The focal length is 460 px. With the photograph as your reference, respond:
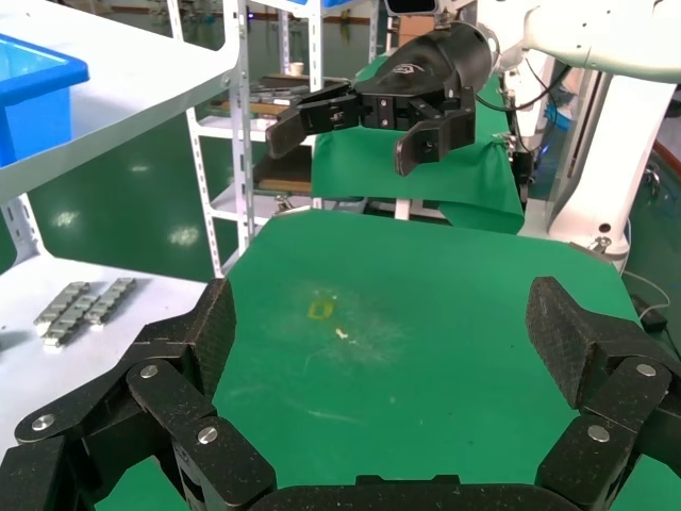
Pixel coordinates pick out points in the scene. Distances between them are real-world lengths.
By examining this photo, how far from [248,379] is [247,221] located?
11.91 inches

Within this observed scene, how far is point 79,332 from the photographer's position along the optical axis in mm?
691

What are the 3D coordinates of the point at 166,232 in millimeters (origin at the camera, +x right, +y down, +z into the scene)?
(-814, -107, 2177)

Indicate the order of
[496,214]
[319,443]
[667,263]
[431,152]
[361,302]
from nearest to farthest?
[431,152], [319,443], [361,302], [496,214], [667,263]

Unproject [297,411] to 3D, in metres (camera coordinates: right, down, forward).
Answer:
(-0.046, 0.167, 0.493)

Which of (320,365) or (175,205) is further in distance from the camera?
(175,205)

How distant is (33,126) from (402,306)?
18.61 inches

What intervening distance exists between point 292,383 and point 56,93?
1.169ft

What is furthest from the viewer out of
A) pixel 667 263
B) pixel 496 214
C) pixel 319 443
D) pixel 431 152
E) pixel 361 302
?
pixel 667 263

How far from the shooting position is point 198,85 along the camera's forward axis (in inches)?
19.60

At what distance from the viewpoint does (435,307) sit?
0.652 meters

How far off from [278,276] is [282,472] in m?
0.312

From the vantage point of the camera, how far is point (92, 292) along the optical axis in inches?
30.33

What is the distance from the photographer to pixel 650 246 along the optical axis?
8.238ft

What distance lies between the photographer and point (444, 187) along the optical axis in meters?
1.319

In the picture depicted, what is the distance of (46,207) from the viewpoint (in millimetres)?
2310

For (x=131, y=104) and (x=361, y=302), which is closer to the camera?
(x=131, y=104)

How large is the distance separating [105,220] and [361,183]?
1.535m

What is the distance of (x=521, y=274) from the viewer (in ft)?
2.414

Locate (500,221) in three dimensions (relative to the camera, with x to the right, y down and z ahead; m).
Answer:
(0.479, -0.100, 1.379)

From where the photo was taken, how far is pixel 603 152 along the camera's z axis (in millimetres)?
1625

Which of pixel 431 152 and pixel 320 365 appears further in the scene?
pixel 320 365

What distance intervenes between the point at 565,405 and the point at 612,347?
47.0 centimetres
